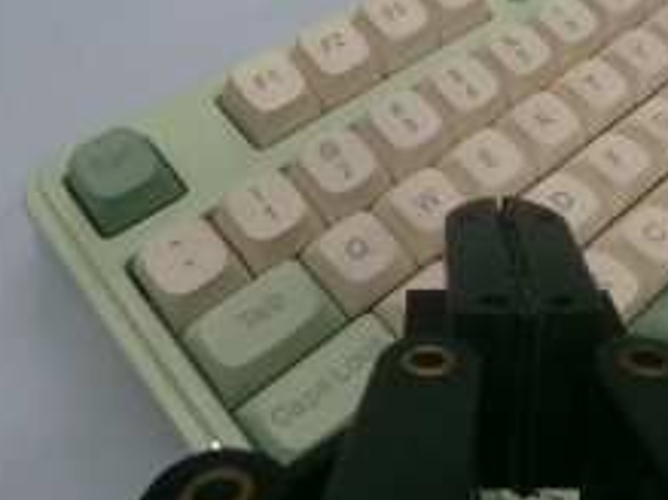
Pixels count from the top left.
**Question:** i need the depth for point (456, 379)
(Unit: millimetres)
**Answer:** Approximately 67 mm.

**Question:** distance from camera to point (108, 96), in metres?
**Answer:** The depth is 0.207 m.

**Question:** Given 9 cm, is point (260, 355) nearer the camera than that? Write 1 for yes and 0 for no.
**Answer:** 0

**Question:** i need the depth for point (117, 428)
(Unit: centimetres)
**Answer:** 15.4 cm.

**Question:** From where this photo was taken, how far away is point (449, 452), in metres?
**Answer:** The camera is 0.057 m from point (449, 452).

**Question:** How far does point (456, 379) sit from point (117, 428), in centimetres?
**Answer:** Straight line: 10.8 cm.

